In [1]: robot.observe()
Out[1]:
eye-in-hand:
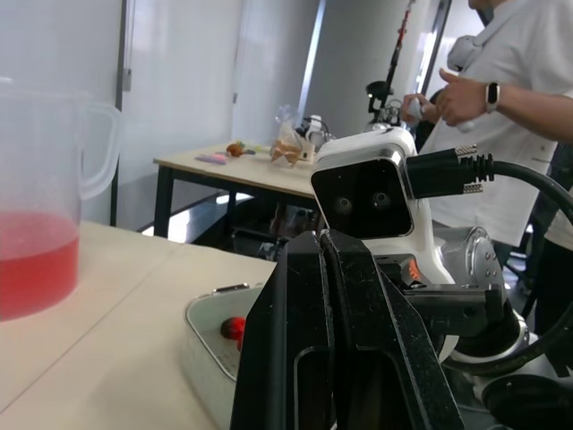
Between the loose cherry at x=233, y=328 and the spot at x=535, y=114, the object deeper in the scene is the spot at x=535, y=114.
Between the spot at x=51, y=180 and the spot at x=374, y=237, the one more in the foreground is the spot at x=374, y=237.
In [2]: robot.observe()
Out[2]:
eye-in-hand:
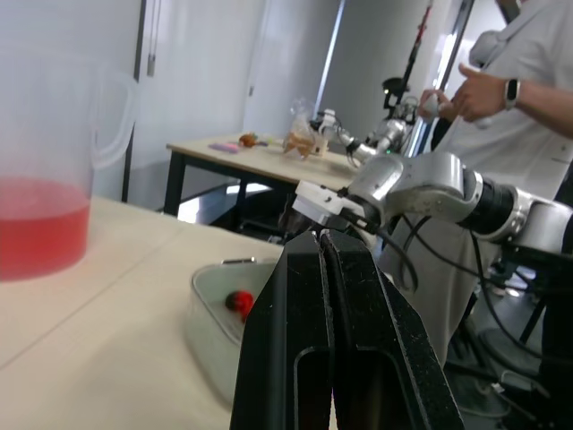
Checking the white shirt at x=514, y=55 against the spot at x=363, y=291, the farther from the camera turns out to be the white shirt at x=514, y=55.
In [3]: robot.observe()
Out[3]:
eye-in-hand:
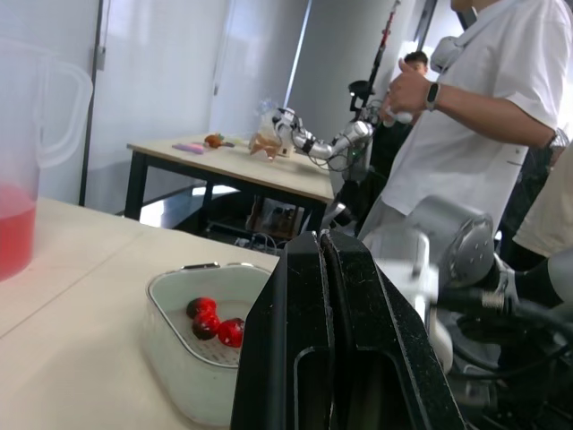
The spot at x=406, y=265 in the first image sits 15.2 cm from the camera.
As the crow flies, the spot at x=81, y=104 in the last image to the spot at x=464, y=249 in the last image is 44.6 cm.
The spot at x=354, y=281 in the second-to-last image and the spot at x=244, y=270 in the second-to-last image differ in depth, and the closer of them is the spot at x=354, y=281 in the second-to-last image.
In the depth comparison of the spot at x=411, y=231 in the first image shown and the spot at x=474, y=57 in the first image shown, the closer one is the spot at x=411, y=231 in the first image shown.
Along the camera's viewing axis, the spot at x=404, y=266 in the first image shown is 14.9 cm out.
